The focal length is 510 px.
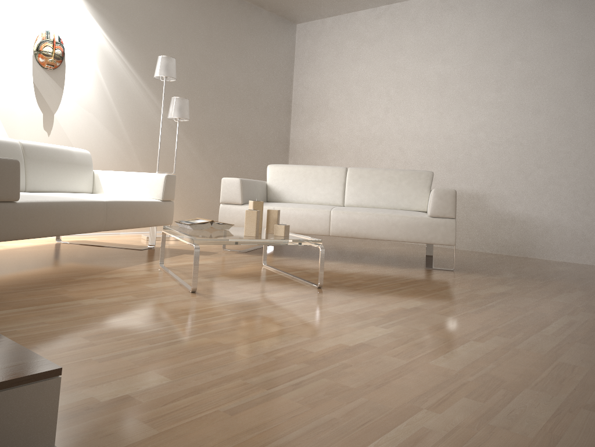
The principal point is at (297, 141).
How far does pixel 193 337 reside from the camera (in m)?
1.68

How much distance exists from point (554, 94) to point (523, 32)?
0.71 meters

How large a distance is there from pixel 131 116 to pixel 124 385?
404cm

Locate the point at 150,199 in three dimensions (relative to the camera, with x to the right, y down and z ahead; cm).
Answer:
(-108, 42, 372)

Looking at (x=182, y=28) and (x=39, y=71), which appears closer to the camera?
(x=39, y=71)

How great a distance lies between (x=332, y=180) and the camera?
4.42 metres

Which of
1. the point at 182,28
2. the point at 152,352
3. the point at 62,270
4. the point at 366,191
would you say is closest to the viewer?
the point at 152,352

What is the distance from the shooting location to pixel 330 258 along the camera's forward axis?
3.93 metres

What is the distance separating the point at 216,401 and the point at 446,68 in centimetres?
495

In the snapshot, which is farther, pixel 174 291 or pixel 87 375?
pixel 174 291

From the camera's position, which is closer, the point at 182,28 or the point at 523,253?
the point at 523,253

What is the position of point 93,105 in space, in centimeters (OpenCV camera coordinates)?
(-189, -34, 471)

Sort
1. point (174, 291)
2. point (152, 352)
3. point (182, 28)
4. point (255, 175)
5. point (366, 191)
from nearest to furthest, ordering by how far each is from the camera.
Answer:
point (152, 352)
point (174, 291)
point (366, 191)
point (182, 28)
point (255, 175)

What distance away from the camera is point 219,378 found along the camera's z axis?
134 centimetres

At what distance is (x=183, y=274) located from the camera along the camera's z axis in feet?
9.41

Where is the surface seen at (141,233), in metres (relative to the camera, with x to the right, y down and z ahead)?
(-1.55, 0.91, 5.05)

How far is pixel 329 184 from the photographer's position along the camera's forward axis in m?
4.41

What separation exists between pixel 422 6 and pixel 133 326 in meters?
5.05

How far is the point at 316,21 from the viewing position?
269 inches

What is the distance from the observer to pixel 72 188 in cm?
373

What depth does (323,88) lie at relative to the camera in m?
6.62

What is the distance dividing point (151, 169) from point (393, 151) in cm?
269

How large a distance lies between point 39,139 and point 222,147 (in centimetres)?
209
